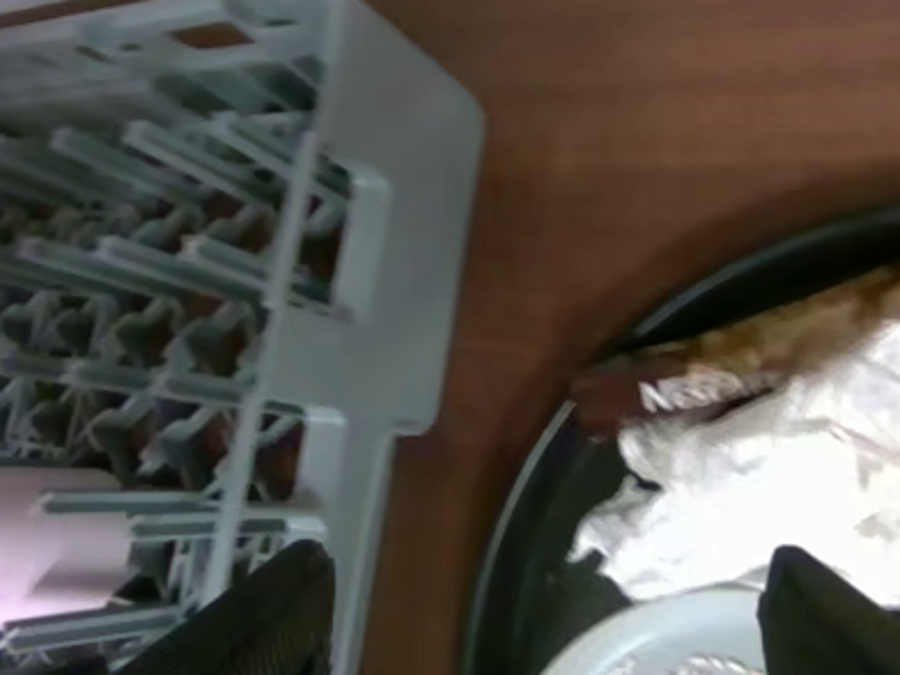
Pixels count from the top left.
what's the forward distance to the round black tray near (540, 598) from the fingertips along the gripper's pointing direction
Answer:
0.149 m
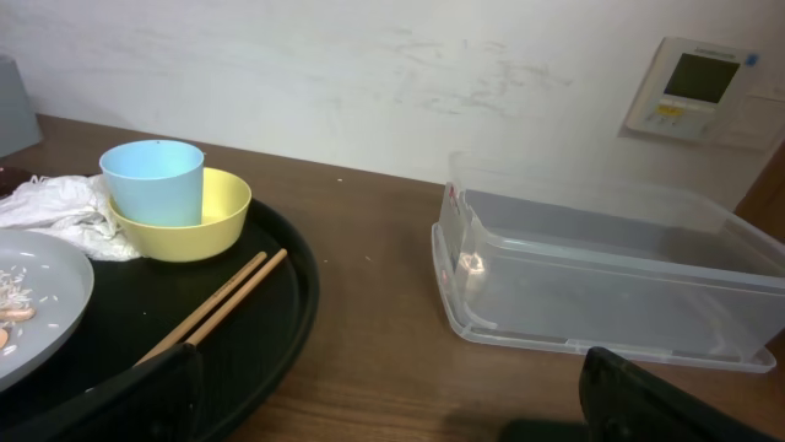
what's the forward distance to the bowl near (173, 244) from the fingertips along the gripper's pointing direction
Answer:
0.225 m
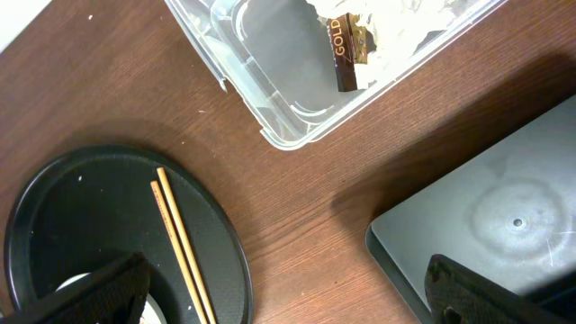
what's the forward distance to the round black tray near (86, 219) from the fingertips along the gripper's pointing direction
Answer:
0.250 m
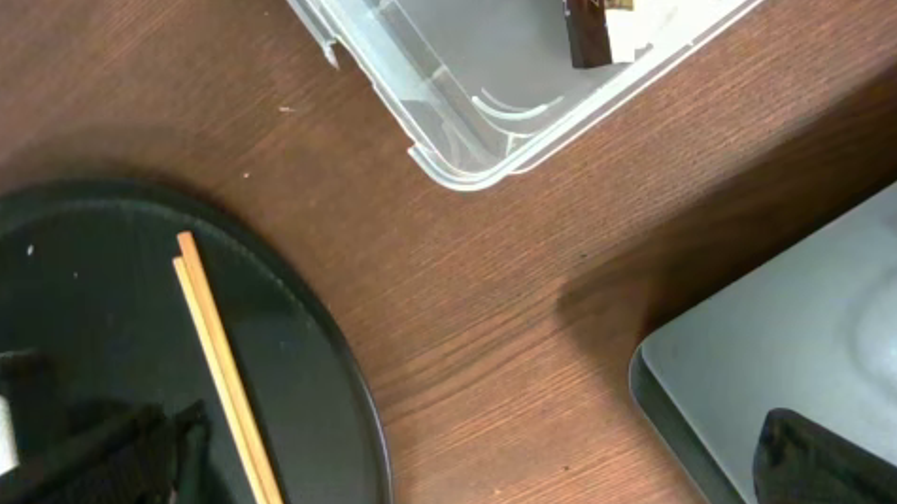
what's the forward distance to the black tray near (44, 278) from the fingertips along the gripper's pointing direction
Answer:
0.260 m
